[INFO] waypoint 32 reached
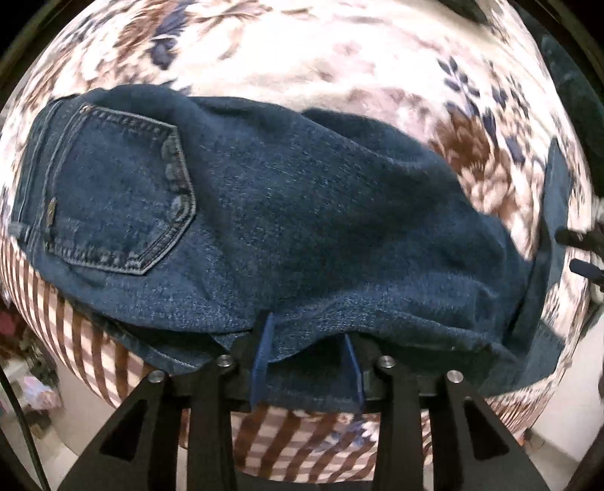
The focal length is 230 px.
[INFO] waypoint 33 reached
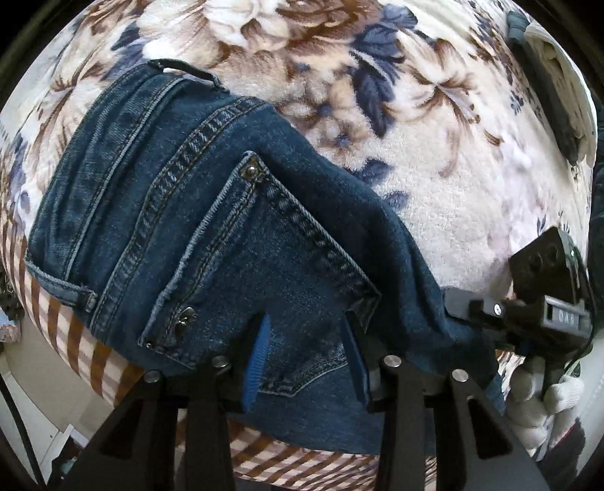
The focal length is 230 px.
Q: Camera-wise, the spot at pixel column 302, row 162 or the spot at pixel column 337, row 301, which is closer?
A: the spot at pixel column 302, row 162
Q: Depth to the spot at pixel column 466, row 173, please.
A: 0.146 m
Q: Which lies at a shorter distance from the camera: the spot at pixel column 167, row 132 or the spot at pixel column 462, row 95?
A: the spot at pixel column 167, row 132
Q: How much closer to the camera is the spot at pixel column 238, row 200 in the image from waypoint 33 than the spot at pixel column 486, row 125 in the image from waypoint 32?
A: 0.073 m
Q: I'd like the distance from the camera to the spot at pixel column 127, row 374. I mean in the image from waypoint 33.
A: 0.123 m
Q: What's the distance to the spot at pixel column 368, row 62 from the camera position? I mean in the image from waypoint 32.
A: 0.144 m
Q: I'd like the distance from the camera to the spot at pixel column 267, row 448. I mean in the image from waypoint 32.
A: 0.160 m
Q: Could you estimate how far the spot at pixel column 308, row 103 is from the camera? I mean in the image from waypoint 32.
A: 0.142 m
